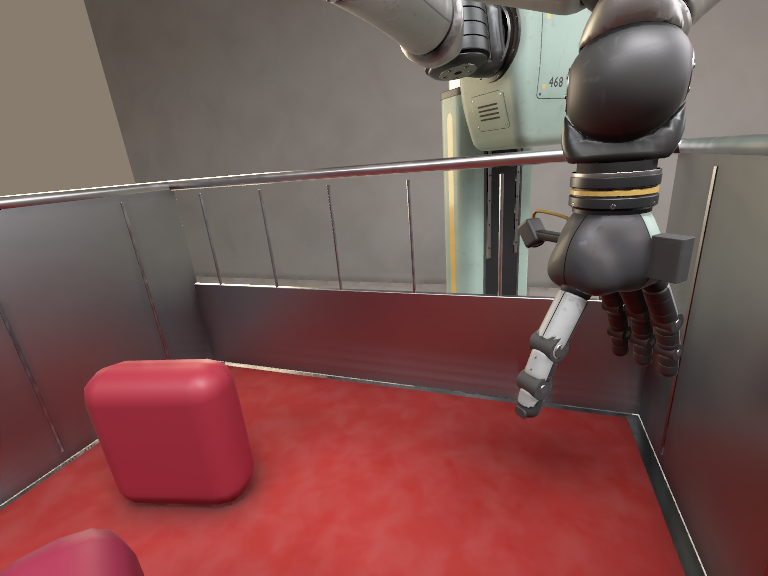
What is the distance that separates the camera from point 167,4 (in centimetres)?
245.4

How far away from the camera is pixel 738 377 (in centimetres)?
34.8

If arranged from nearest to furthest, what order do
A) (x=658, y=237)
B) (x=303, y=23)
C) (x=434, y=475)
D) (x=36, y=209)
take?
(x=658, y=237) < (x=434, y=475) < (x=36, y=209) < (x=303, y=23)

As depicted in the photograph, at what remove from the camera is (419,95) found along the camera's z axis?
6.989ft

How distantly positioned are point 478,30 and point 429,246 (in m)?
1.81

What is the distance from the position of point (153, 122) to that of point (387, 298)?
9.749 feet

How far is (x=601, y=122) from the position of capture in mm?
258

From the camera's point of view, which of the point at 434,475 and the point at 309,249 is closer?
the point at 434,475

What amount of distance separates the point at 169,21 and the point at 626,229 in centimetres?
322.3

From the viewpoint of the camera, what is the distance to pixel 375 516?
18.88 inches

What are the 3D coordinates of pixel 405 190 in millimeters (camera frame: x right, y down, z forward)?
(133, -603, 2335)

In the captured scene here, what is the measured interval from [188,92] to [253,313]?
2.51 meters

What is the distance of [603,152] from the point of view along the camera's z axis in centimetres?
27.3

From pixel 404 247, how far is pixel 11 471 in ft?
6.85

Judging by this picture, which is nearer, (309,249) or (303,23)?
(303,23)

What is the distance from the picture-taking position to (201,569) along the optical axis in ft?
1.42

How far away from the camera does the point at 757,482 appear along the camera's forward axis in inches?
12.42

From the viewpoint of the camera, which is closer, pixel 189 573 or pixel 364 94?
pixel 189 573

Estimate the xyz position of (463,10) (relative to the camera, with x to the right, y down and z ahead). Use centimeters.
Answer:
(12.5, -43.7, 59.5)

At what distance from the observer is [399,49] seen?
82.17 inches

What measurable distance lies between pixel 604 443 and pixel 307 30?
2526 millimetres

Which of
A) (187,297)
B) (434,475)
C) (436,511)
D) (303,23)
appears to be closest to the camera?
(436,511)

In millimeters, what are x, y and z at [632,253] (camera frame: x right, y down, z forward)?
(177, -25, 269)
